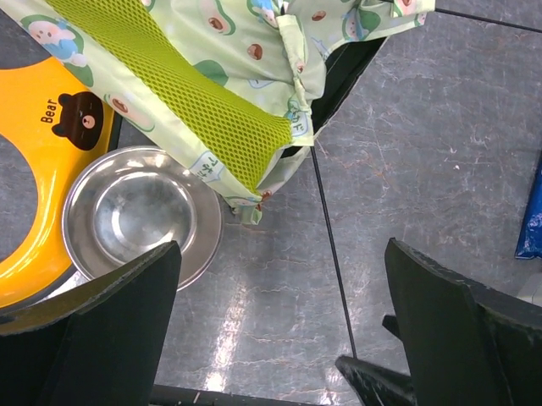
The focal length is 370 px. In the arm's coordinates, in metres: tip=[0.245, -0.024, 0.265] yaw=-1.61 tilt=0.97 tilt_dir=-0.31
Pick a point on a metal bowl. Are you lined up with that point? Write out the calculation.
Metal bowl: pixel (140, 203)
Going straight down, the gripper lands at: (196, 230)
Offset right in the picture: about -0.055 m
Offset up in the picture: about 0.028 m
Picture right, in the arm's axes = (cos(yaw), sin(yaw)) = (cos(-1.61), sin(-1.61)) = (-0.039, -0.999)
Picture up, in the arm's axes = (-sin(yaw), cos(yaw)) = (0.999, -0.039)
Move = offset right * picture right + offset up * picture up = -0.055 * (-0.039, -0.999) + 0.028 * (0.999, -0.039) = (0.030, 0.054) m
Goal = tip + move = (0.245, -0.024) + (0.030, 0.054) = (0.275, 0.030) m
Length of the move = sqrt(0.030^2 + 0.054^2) = 0.062 m
Lined up (within 0.02 m)? 0.062 >= 0.02, so no
